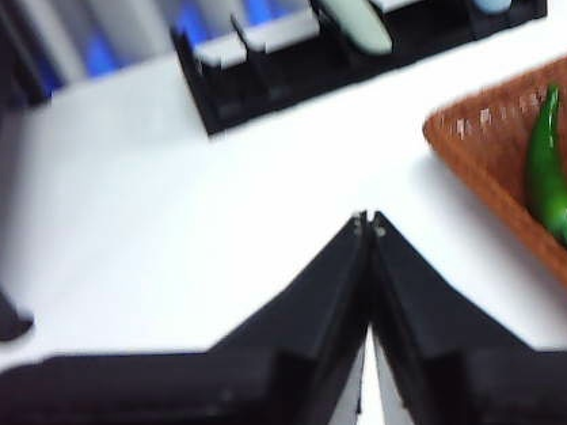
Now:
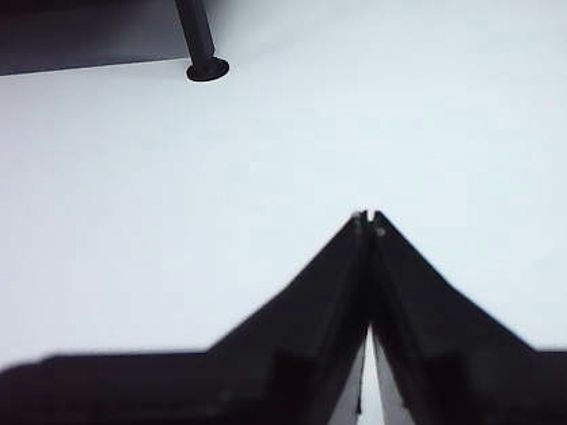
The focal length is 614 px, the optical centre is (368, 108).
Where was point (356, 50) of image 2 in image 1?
[152, 263]
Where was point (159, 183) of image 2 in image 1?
out of view
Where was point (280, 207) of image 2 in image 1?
out of view
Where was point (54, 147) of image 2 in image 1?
out of view
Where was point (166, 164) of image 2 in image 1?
out of view
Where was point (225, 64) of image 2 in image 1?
[30, 314]
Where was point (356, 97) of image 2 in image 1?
[157, 323]
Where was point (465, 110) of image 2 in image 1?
hidden
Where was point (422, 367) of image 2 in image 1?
on the gripper
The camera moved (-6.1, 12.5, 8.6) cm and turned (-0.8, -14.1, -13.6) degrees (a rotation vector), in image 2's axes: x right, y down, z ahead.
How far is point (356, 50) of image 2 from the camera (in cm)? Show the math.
In image 1: (152, 263)
Lens distortion: small
With the camera's turn undone = (152, 263) rotated by (0.8, 14.1, 13.6) degrees = (283, 211)
Parallax in y = 211 - 50 = 161 px
Pixels from centre = 211 - 108 = 103 px
Depth = (focal length · move down - pixels from centre · move ahead) / parallax = (614 · 12.5 - 103 · 8.6) / 161 = (7675 - 885.8) / 161 = 6789.2 / 161 = 42.2 cm
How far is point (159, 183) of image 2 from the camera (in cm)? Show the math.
In image 1: out of view, so can't triangulate
Estimated depth ≈ 32.0 cm
